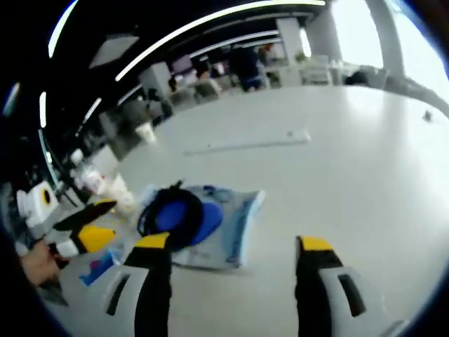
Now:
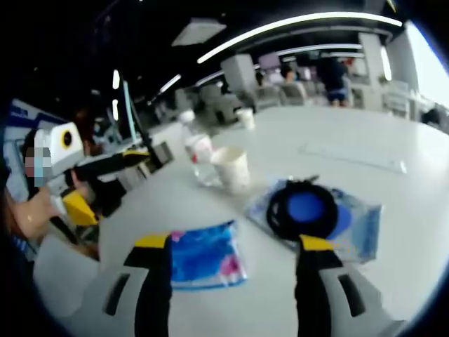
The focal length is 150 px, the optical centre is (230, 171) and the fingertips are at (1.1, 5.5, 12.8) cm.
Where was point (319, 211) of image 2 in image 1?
[182, 216]
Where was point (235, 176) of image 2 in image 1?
[116, 200]
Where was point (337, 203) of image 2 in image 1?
[204, 202]
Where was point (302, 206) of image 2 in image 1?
[170, 214]
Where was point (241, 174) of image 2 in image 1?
[121, 197]
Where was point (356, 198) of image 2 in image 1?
[228, 191]
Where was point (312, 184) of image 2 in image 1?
[179, 189]
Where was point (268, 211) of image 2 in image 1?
[138, 227]
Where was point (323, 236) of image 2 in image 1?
[186, 242]
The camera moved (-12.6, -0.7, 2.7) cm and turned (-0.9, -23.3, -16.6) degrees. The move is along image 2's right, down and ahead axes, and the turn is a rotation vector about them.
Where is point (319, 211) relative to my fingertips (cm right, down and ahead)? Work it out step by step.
Match in image 1: (182, 216)
Lens distortion: too large to triangulate
Estimated depth ≈ 18.2 cm
Right of the camera ≈ 12.8 cm
Down from the camera ≈ 5.8 cm
From the fingertips = (right, down, depth) − fingertips = (12.8, 5.8, 18.2) − (1.1, 5.5, 12.8) = (11.7, 0.3, 5.4) cm
Between the fingers? no
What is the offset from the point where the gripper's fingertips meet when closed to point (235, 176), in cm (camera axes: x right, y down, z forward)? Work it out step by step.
Match in image 1: (116, 200)
Lens distortion: too large to triangulate
Estimated depth ≈ 26.3 cm
Right of the camera = (x − centre x) × depth ÷ focal length = (235 − 230) × 26.3 ÷ 150 = 0.9 cm
Down from the camera = (y − centre y) × depth ÷ focal length = (176 − 171) × 26.3 ÷ 150 = 0.9 cm
From the fingertips = (right, down, depth) − fingertips = (0.9, 0.9, 26.3) − (1.1, 5.5, 12.8) = (-0.2, -4.6, 13.5) cm
Between the fingers? no
